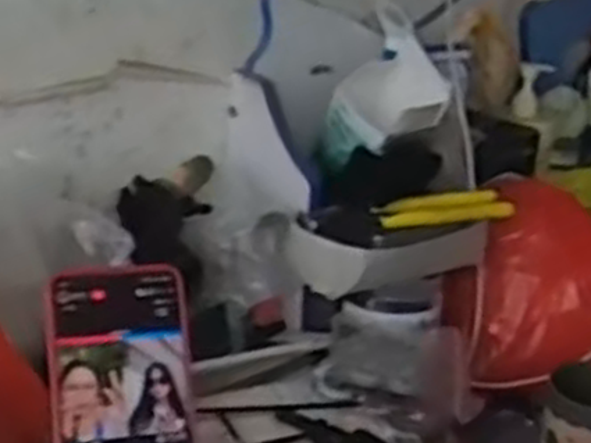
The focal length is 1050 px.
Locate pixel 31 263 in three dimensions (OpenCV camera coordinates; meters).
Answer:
(-0.200, 0.032, 0.811)

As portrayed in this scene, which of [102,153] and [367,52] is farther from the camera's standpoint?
[367,52]

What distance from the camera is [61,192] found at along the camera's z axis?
927 mm

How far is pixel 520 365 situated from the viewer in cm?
99.4

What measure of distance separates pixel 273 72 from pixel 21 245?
1.150 ft

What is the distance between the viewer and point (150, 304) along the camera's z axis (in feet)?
2.008

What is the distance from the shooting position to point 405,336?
0.948 meters

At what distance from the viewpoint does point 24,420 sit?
0.617 metres

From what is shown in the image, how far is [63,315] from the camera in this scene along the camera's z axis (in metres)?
0.596

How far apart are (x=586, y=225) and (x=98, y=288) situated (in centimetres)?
56.3

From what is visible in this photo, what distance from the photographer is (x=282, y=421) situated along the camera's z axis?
876mm

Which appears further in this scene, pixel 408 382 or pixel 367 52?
pixel 367 52

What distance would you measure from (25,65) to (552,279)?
0.513 meters

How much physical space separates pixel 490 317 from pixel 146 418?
1.649 ft

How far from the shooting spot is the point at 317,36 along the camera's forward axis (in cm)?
106.1

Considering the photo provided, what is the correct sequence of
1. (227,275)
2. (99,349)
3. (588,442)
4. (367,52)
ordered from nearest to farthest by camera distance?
(99,349) < (588,442) < (227,275) < (367,52)

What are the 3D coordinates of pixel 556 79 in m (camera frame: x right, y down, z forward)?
(0.341, -0.185, 1.350)

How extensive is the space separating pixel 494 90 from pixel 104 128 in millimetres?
482

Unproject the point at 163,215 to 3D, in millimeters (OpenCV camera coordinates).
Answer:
(-120, -5, 967)

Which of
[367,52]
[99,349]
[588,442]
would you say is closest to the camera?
[99,349]

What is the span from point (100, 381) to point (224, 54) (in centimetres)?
48.3

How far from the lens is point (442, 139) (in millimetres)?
1071
